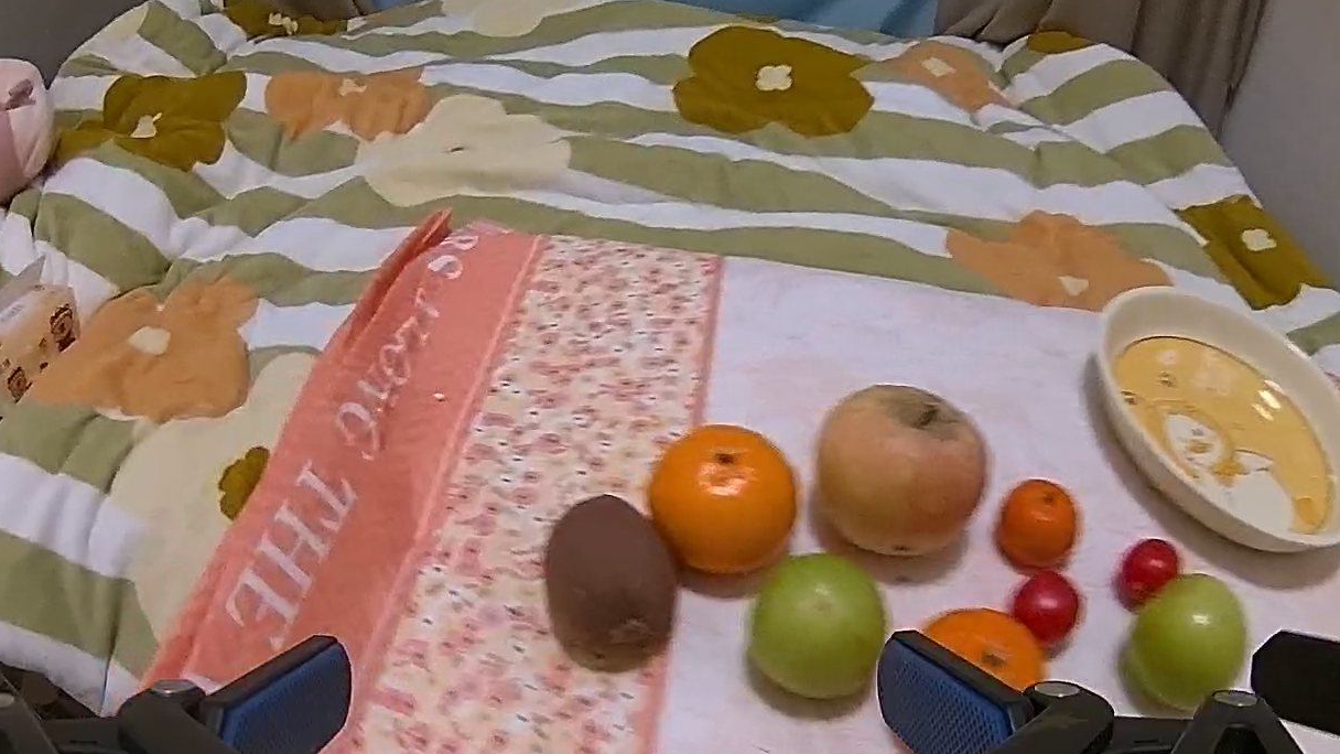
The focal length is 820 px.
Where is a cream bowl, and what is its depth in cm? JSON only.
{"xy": [1225, 413], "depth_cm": 38.2}
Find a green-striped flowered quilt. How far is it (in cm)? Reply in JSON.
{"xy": [630, 132], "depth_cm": 93.9}
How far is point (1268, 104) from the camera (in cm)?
102.2
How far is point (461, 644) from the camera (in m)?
0.309
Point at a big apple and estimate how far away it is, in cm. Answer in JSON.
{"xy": [900, 454], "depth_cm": 29.6}
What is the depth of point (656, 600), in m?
0.293
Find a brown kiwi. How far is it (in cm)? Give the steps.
Pixel: (611, 598)
Opposite edges: (600, 496), (623, 671)
Size in pixels = √((623 - 600)² + (671 - 496)²) = 177 px
Physical size ≈ 6.8 cm
Distance from the camera = focal length · physical size / size in pixels = 820 · 6.8 / 177 = 31.5 cm
